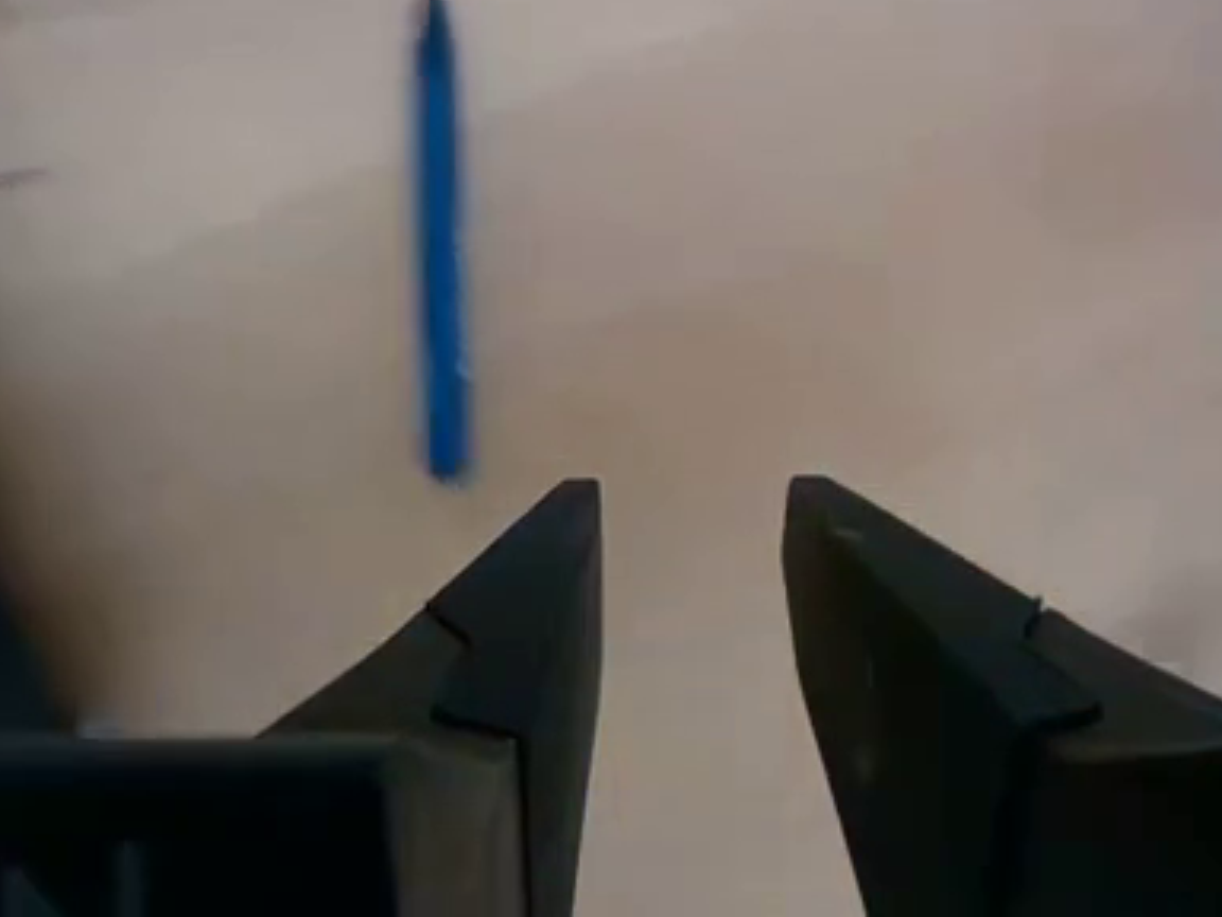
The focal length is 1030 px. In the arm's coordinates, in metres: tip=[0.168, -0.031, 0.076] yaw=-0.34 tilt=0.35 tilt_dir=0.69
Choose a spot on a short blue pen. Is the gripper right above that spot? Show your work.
Short blue pen: pixel (437, 234)
Where the gripper would land: (556, 428)
Offset right in the image: about -0.023 m
Offset up in the image: about 0.038 m
Image right, in the arm's axes = (cos(yaw), sin(yaw)) = (cos(-0.34), sin(-0.34)) = (0.943, -0.333)
Image up, in the arm's axes = (-sin(yaw), cos(yaw)) = (0.333, 0.943)
Move = offset right * image right + offset up * image up = -0.023 * (0.943, -0.333) + 0.038 * (0.333, 0.943) = (-0.009, 0.043) m
New position = tip + move = (0.168, -0.031) + (-0.009, 0.043) = (0.159, 0.012) m
Length of the move = sqrt((-0.009)^2 + 0.043^2) = 0.044 m
Lined up (within 0.02 m)? 0.044 >= 0.02, so no
